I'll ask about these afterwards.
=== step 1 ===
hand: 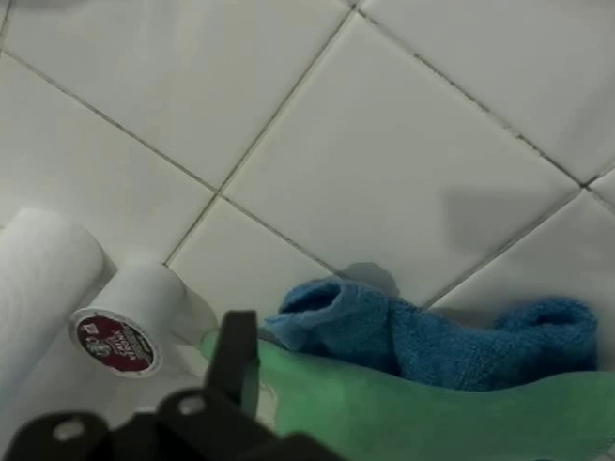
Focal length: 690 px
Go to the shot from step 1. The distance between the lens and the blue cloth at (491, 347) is 291 mm.
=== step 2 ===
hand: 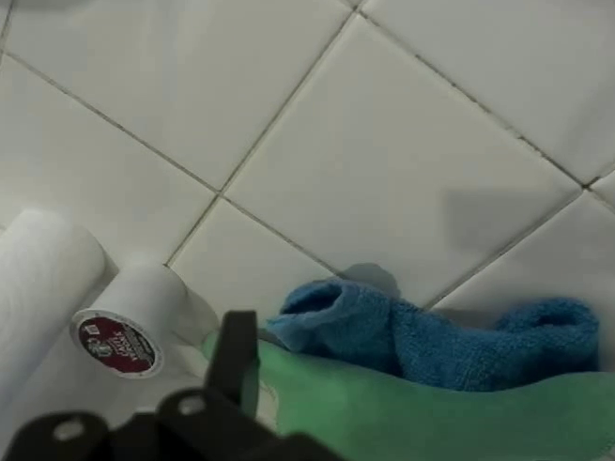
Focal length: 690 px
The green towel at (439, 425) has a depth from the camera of 294 mm.
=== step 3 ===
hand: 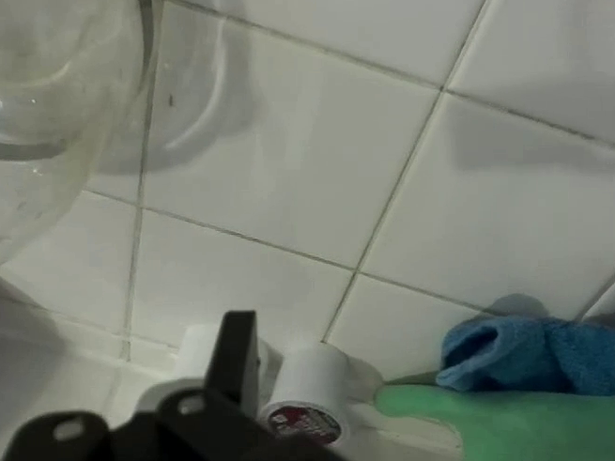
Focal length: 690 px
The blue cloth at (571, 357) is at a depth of 324 mm.
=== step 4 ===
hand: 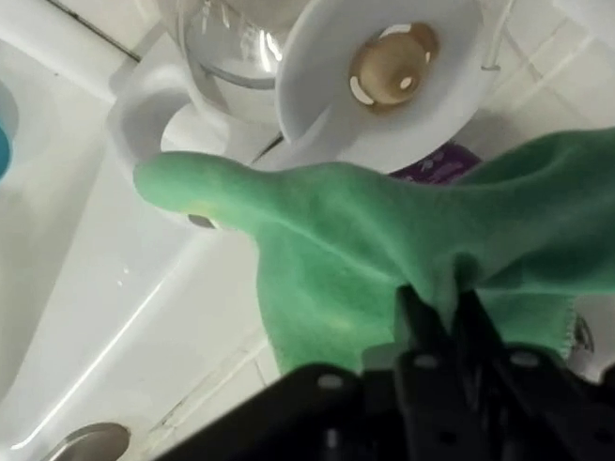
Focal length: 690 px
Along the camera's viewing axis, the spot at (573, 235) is 161 mm out.
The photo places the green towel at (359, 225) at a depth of 163 mm.
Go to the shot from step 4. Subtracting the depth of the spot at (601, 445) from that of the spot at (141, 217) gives 437 mm.
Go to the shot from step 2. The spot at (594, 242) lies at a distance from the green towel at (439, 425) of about 101 mm.
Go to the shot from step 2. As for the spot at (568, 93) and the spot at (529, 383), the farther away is the spot at (529, 383).
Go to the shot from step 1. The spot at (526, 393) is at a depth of 281 mm.
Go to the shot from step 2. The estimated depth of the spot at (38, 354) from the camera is 327 mm.
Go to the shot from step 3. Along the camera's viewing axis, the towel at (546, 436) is 316 mm out.
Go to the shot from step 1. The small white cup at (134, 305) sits 327 mm from the camera.
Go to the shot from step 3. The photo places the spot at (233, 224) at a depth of 333 mm.
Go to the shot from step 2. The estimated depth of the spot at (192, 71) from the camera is 280 mm.
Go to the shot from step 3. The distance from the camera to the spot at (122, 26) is 270 mm.
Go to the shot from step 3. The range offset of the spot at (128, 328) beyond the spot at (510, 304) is 72 mm.
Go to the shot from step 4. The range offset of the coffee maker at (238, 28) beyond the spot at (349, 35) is 118 mm.
